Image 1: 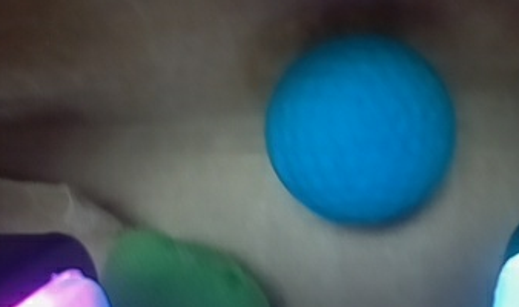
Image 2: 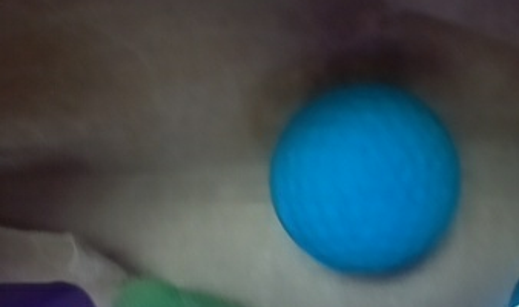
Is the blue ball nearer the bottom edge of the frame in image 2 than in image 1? yes
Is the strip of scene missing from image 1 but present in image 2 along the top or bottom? top
